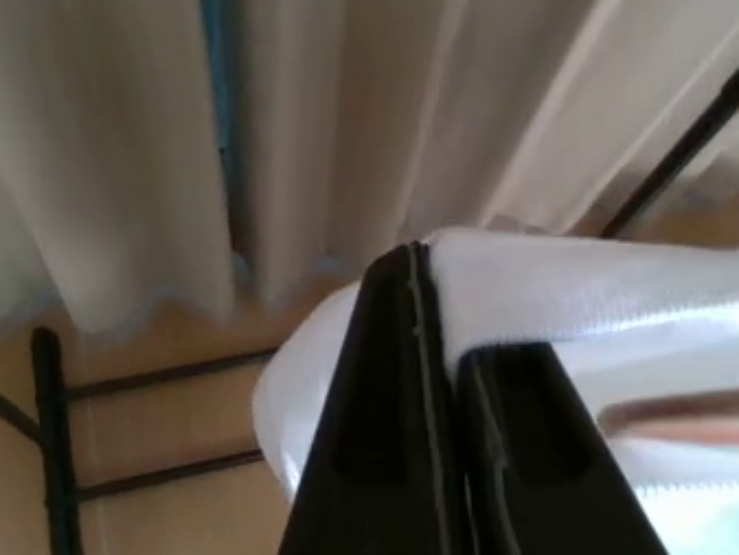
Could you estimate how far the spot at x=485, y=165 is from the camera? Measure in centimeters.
113.7 centimetres
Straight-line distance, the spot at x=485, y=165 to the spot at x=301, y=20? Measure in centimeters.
45.1 centimetres
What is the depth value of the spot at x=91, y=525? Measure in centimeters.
112.0 centimetres
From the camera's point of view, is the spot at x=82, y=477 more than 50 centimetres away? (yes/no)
Yes
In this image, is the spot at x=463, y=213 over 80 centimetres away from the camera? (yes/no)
Yes
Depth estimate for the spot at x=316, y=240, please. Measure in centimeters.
129.3 centimetres
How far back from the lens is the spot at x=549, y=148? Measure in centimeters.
121.2 centimetres
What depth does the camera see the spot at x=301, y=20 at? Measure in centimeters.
78.2 centimetres
